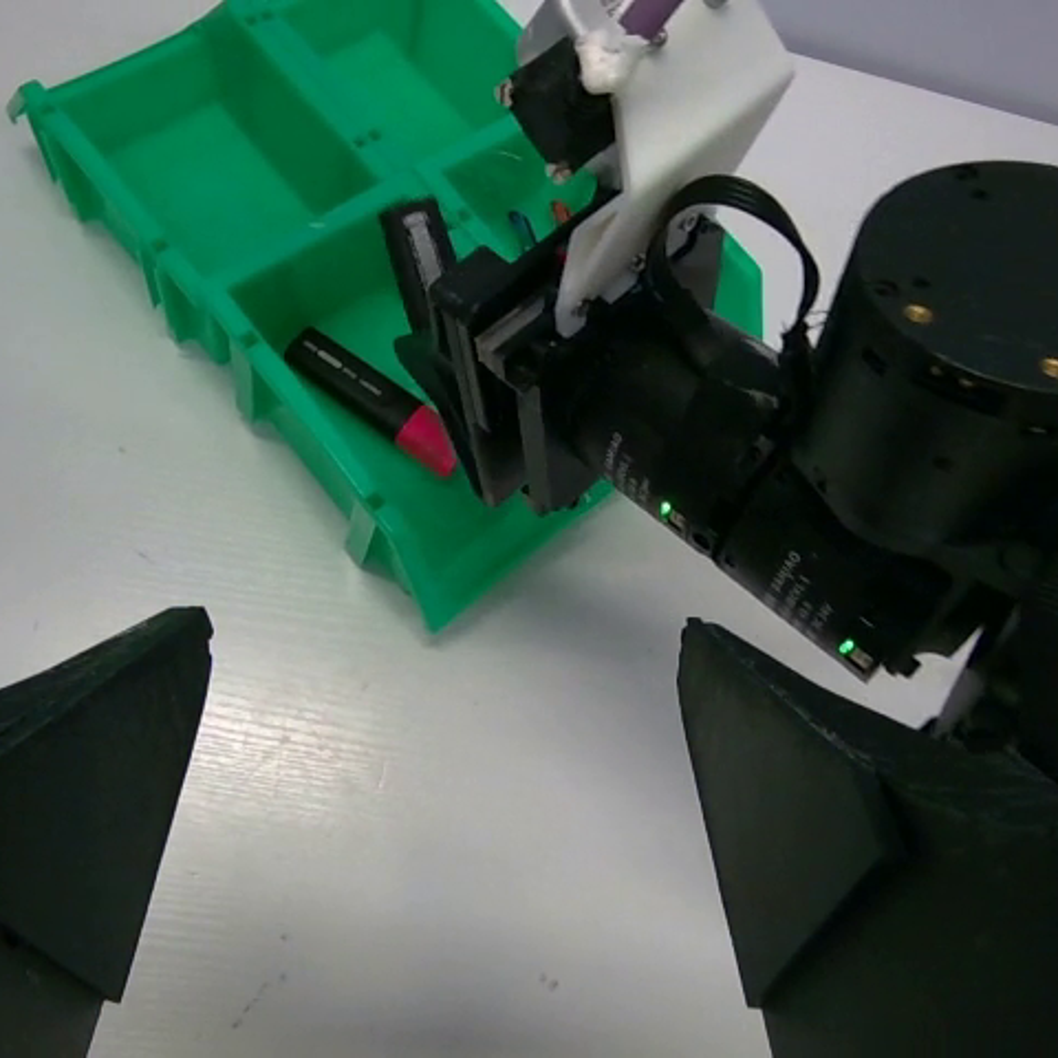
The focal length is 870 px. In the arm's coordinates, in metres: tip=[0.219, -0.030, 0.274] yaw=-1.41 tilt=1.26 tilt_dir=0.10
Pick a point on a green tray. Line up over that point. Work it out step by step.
Green tray: at (241, 153)
Spot straight below the gripper: (341, 781)
Gap right in the picture: about -0.081 m
Gap up in the picture: about 0.341 m
Picture right, in the arm's axes = (cos(yaw), sin(yaw)) = (cos(-1.41), sin(-1.41)) = (0.160, -0.987)
Picture up, in the arm's axes = (-sin(yaw), cos(yaw)) = (0.987, 0.160)
Move = gap right * picture right + gap up * picture up = -0.081 * (0.160, -0.987) + 0.341 * (0.987, 0.160) = (0.324, 0.135) m
New position = tip + move = (0.219, -0.030) + (0.324, 0.135) = (0.543, 0.105) m
Length of the move = sqrt(0.324^2 + 0.135^2) = 0.351 m
Already lined up (within 0.02 m)? 0.351 >= 0.02, so no
